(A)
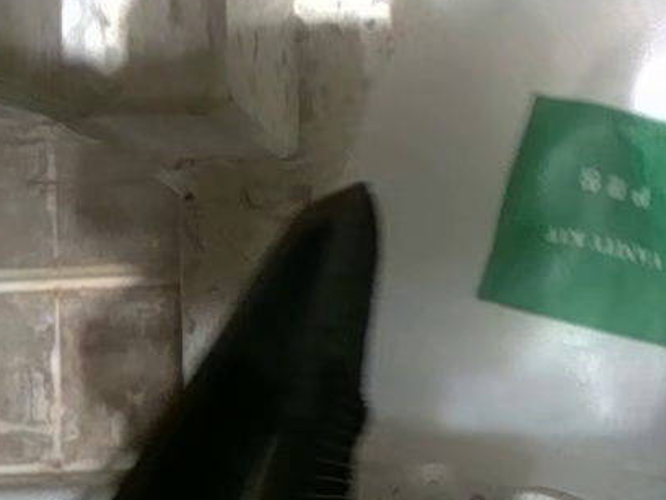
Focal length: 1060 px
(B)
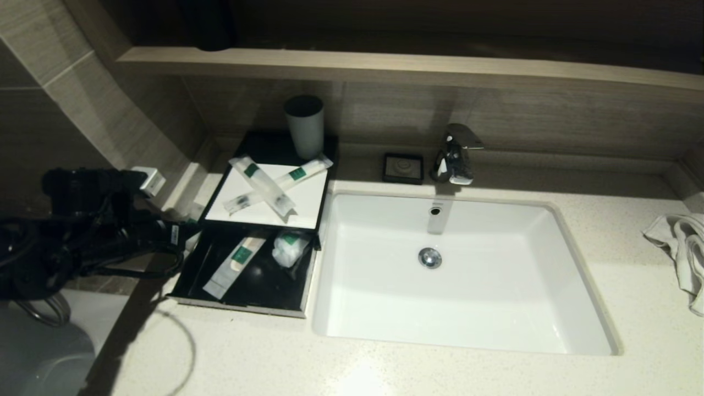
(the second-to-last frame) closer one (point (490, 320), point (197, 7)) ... point (197, 7)
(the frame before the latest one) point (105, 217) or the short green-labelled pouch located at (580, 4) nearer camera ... short green-labelled pouch located at (580, 4)
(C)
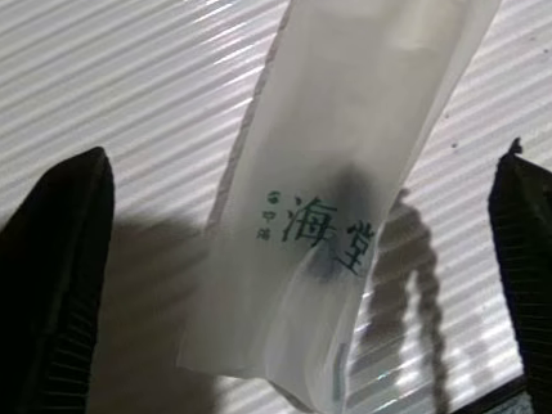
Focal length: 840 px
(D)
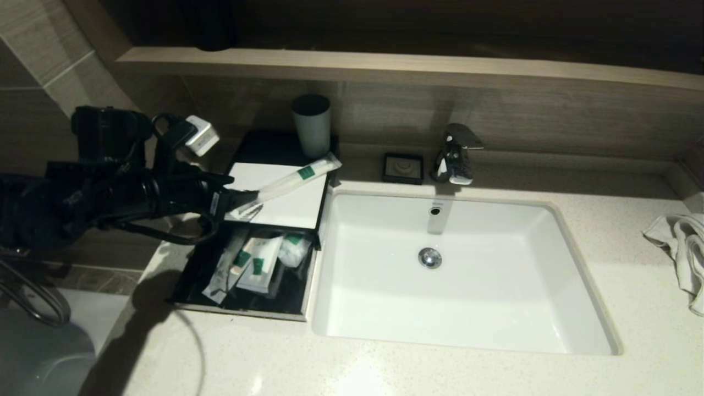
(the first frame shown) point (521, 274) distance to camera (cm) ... 14.3
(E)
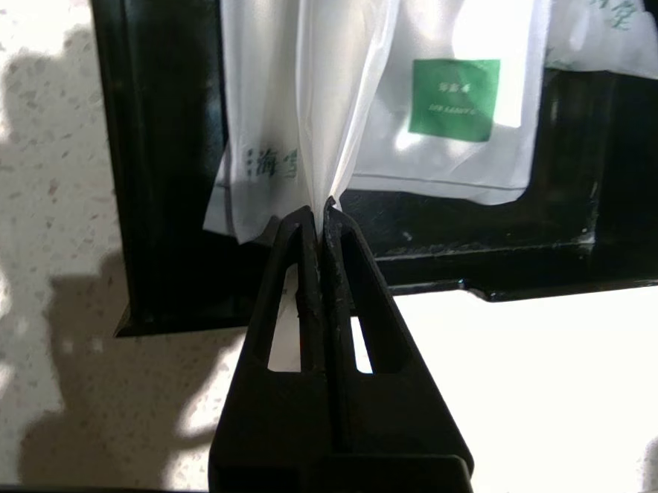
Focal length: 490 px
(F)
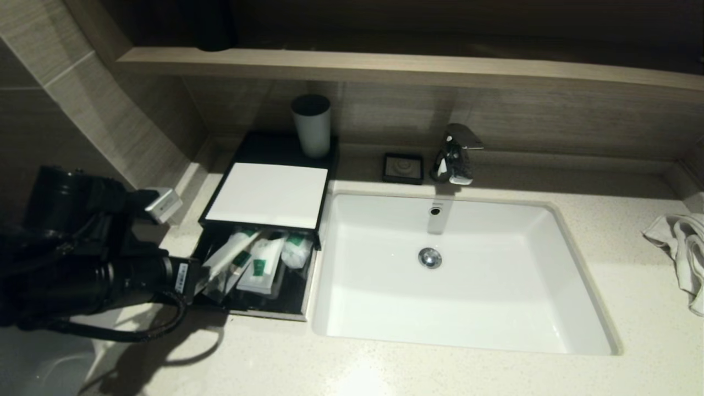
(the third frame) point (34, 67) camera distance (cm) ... 18.4
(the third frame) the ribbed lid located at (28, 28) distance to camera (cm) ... 18.7
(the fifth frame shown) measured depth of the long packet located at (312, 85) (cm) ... 14.4
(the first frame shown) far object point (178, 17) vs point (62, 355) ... point (62, 355)
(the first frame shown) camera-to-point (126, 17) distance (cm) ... 12.1
